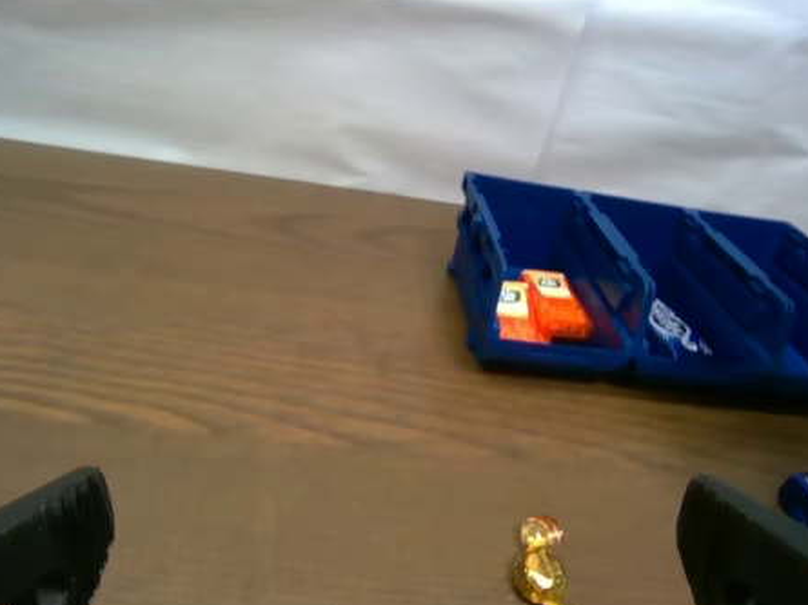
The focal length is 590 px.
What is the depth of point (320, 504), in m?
0.285
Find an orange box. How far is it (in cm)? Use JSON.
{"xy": [554, 307], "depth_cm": 40.5}
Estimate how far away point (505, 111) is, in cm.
56.7
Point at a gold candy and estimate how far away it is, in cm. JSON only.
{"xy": [538, 573], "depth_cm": 25.9}
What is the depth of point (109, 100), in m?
0.549
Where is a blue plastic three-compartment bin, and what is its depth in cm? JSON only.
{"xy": [719, 273], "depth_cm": 43.8}
